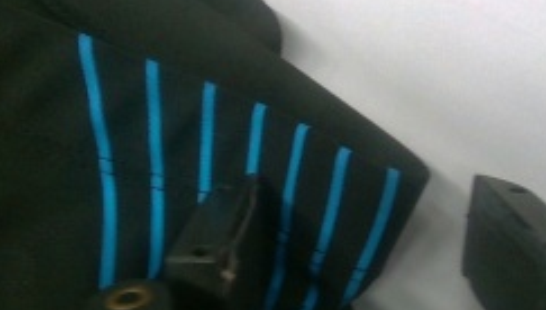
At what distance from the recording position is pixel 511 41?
0.428ft

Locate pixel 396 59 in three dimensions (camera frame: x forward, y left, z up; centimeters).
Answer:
(14.1, -3.6, 2.7)

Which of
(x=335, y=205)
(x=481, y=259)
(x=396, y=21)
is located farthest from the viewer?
(x=396, y=21)

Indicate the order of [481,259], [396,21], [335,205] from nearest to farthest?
[481,259], [335,205], [396,21]

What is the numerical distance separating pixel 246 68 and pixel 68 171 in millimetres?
53

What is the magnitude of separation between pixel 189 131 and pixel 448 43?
76 millimetres

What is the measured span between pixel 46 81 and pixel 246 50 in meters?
0.05

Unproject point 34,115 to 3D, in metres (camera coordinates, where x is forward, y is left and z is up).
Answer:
(0.135, 0.062, 0.010)

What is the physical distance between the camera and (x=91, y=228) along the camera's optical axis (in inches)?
4.85

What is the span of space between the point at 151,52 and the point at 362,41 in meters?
0.06

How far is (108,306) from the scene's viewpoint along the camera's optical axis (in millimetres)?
68

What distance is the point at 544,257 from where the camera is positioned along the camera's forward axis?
64 millimetres

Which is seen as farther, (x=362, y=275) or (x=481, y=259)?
(x=362, y=275)

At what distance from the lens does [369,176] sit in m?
0.11

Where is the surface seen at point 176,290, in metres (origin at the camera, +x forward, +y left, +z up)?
(0.074, 0.014, -0.021)

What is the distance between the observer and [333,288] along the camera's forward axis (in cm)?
11.5

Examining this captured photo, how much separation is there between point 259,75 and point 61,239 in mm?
64

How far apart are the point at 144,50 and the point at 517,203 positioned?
9.9 centimetres

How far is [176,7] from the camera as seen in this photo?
143mm

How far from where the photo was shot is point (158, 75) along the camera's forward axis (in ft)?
0.42

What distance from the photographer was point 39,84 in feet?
0.45

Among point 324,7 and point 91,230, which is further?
point 324,7
